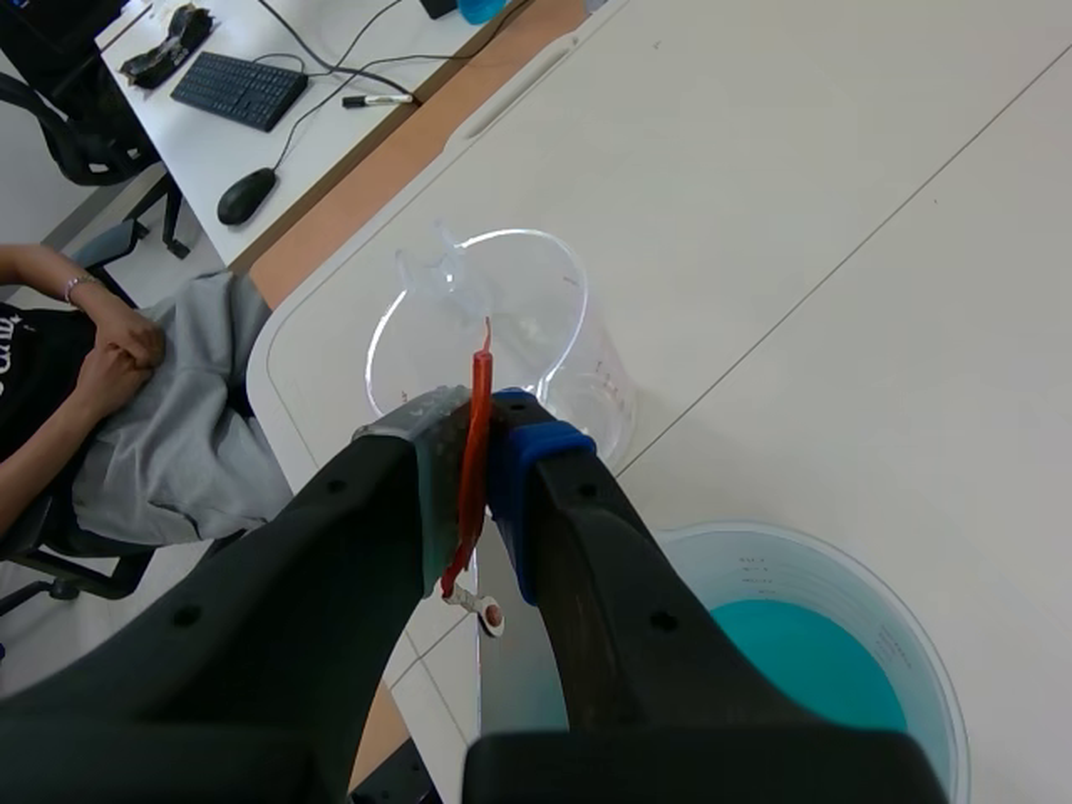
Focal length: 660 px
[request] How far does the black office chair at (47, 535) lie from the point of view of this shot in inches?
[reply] 36.8 inches
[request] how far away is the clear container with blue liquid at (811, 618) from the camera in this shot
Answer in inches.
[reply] 8.1 inches
